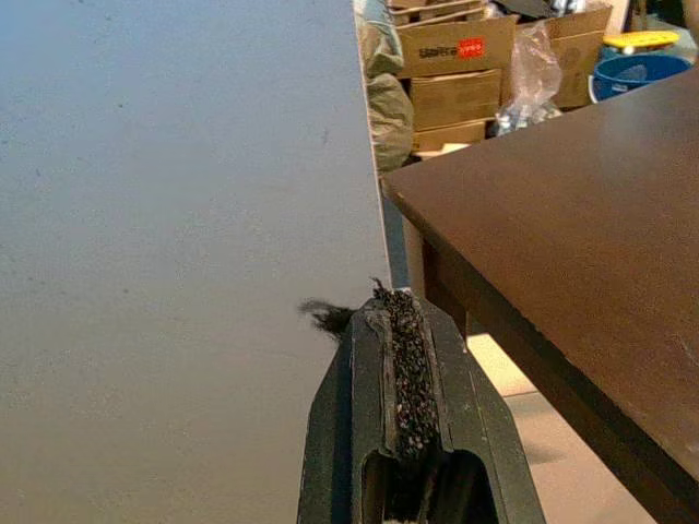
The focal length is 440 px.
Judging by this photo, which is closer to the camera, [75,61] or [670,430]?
[670,430]

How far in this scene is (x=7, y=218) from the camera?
0.268m

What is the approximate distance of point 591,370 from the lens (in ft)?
0.656

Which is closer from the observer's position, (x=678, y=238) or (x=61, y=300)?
(x=678, y=238)

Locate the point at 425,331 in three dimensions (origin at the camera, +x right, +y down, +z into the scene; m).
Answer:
(0.015, 0.015, 0.087)

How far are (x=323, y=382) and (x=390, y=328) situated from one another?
17 millimetres

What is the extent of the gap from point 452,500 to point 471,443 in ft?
0.035

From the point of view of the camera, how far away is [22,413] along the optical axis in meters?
0.372

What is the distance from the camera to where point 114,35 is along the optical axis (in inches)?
8.64

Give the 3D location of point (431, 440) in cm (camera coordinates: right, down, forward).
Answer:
(1.3, 2.9, 6.9)

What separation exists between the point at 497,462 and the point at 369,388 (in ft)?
0.074

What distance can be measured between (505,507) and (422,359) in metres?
0.026

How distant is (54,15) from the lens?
213 millimetres

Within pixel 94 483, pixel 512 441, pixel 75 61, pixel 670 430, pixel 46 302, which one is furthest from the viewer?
pixel 94 483

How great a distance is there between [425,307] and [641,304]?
0.618 ft

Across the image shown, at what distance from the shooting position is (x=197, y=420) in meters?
0.397

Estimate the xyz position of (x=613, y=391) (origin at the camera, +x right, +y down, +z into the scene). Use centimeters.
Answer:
(11.4, 5.8, 19.0)

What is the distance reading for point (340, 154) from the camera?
0.263 meters

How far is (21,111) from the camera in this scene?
0.770 ft

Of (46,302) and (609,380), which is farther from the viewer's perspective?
(46,302)

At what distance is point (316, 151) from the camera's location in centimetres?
26.0

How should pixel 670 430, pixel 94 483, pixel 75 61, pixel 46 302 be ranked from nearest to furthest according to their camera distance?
1. pixel 670 430
2. pixel 75 61
3. pixel 46 302
4. pixel 94 483
